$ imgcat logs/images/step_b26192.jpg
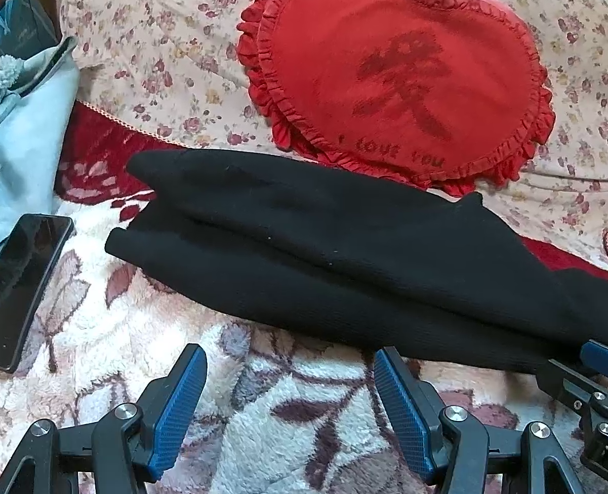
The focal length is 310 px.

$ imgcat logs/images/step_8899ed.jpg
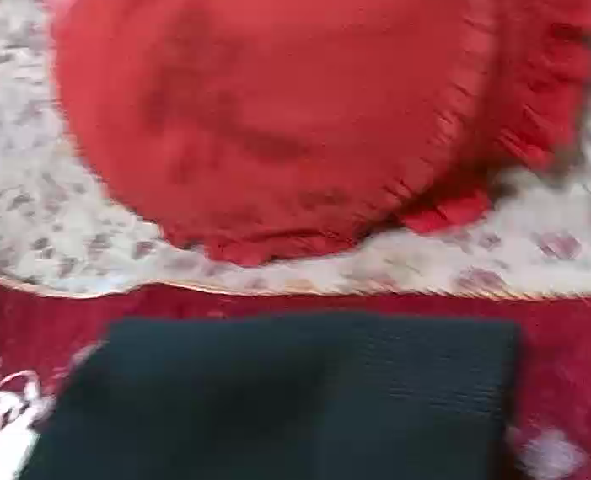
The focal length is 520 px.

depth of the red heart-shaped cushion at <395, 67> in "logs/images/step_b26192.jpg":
298 millimetres.
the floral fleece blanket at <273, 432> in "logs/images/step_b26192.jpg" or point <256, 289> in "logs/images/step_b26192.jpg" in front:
The floral fleece blanket at <273, 432> in "logs/images/step_b26192.jpg".
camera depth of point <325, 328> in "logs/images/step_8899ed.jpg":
164 millimetres.
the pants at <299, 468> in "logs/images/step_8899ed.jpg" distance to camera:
139 millimetres.
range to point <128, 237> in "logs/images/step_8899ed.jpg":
573 millimetres.
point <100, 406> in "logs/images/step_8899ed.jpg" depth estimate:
203 millimetres.
